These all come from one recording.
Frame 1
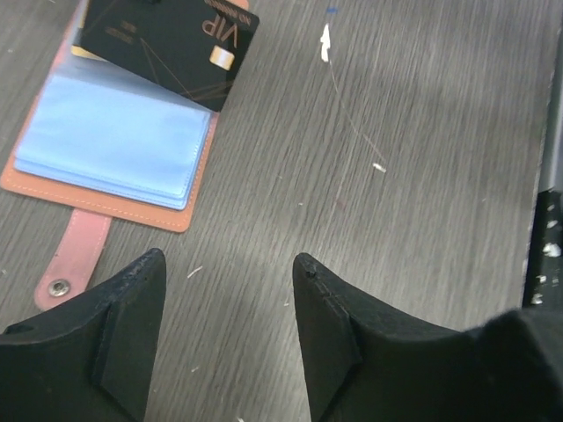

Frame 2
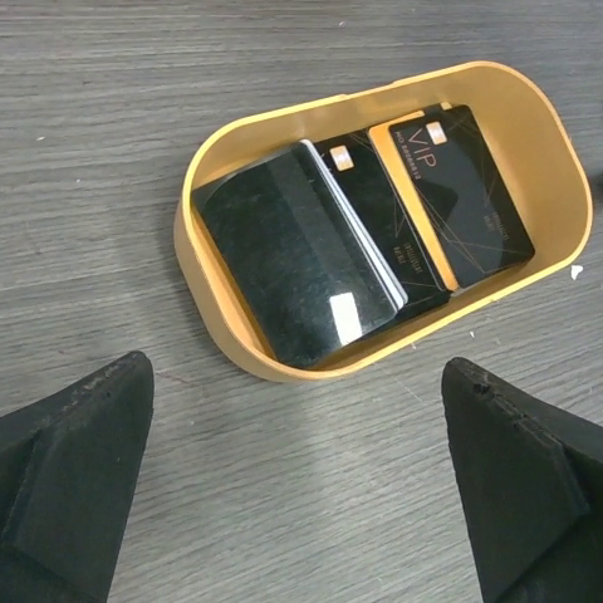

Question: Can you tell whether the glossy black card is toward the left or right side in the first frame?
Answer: Left

